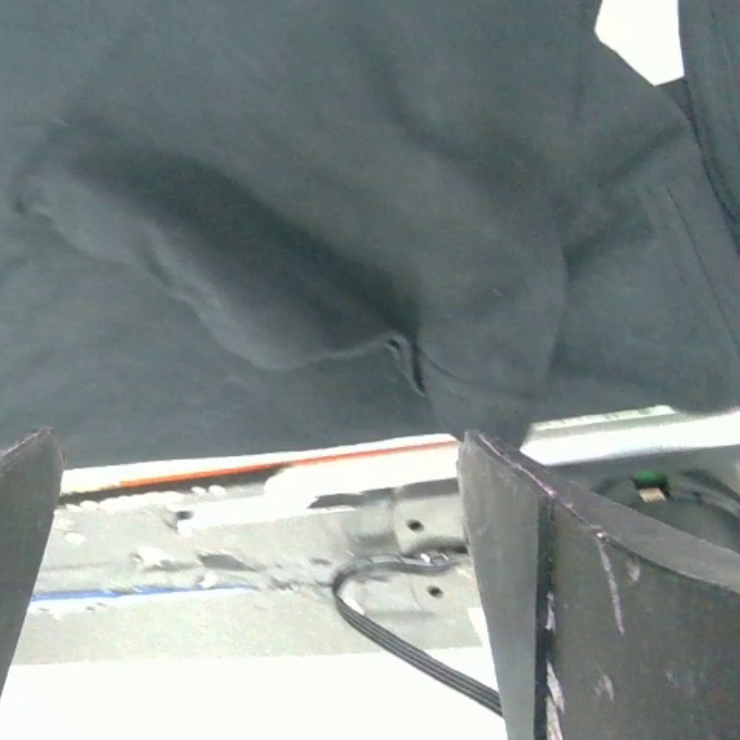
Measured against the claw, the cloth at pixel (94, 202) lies left.
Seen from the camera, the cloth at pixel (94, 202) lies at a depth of 0.24 m.
